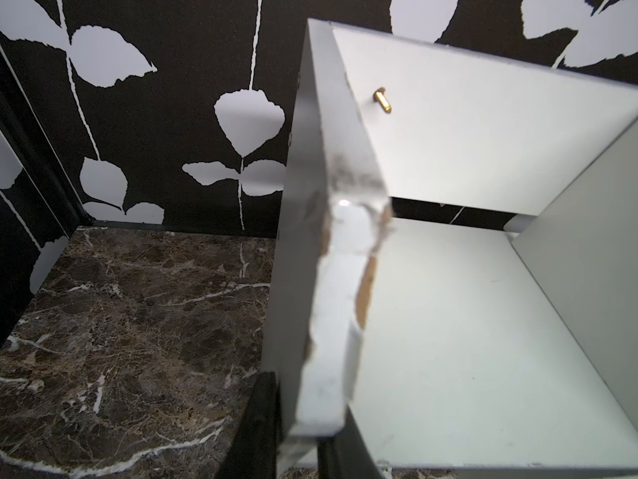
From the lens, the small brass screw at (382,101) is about 14.2 cm away.
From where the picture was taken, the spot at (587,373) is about 17.1 cm away.
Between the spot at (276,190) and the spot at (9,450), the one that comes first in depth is the spot at (9,450).
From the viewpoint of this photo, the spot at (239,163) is 42.7 cm away.
